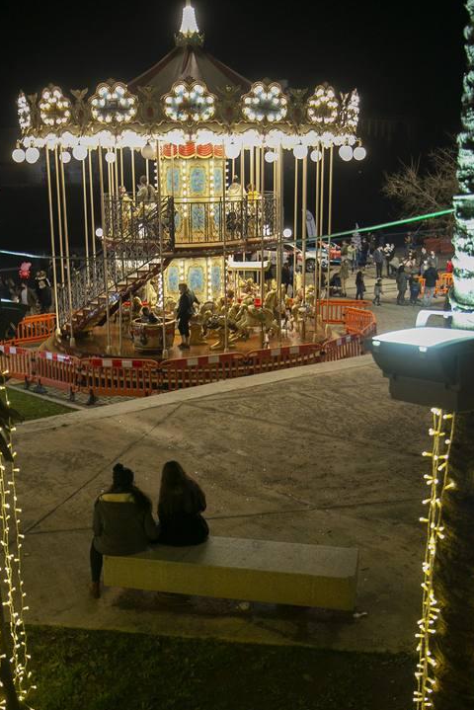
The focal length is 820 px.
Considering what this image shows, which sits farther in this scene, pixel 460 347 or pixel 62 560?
pixel 62 560

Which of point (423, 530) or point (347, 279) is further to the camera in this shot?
point (347, 279)

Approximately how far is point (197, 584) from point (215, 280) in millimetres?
13132

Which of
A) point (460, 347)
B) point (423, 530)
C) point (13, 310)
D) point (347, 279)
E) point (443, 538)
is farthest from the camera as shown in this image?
point (347, 279)

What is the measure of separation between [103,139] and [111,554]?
1356cm

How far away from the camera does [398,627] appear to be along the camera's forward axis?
642cm

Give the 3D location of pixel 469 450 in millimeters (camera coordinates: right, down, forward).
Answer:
(1000, 412, 3536)

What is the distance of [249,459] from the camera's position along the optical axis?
404 inches

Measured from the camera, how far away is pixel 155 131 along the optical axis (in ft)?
51.5

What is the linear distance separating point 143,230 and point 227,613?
12683mm

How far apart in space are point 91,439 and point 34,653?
16.7 feet

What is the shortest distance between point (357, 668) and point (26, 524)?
4.00 meters

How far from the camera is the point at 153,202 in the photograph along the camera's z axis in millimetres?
18178

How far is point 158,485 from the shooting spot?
9402 mm

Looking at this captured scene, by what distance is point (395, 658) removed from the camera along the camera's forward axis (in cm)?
601

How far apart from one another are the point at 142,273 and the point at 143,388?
3907 millimetres

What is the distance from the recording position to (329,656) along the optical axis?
606 centimetres

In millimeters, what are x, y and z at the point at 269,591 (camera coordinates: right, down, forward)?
(254, 1864, 6440)

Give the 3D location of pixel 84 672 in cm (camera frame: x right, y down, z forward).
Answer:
(-110, 230, 586)

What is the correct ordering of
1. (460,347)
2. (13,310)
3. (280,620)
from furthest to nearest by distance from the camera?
(280,620), (13,310), (460,347)

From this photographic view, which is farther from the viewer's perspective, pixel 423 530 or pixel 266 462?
pixel 266 462

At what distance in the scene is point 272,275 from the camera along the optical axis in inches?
1023

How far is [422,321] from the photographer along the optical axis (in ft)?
12.0
